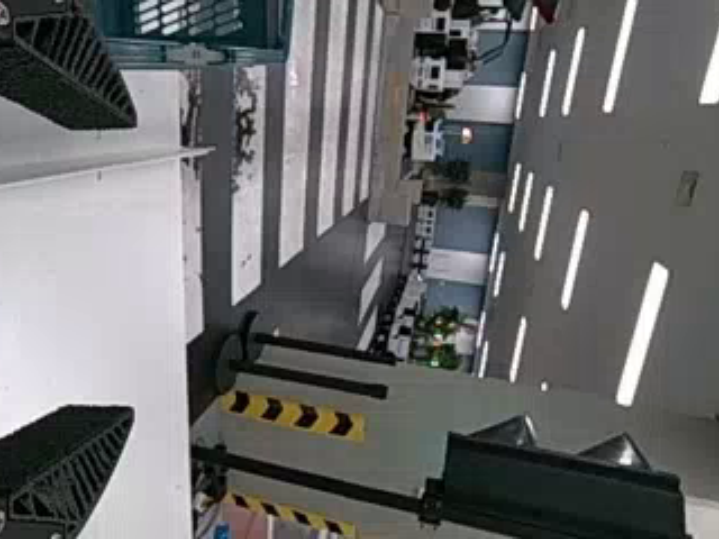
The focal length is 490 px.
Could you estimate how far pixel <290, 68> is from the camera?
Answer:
It's about 117.7 inches away.
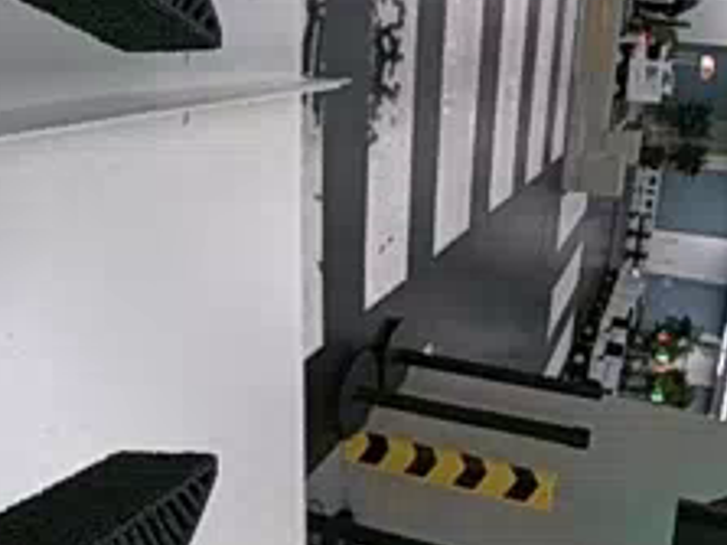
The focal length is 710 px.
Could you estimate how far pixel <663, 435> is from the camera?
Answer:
It's about 108.1 inches away.
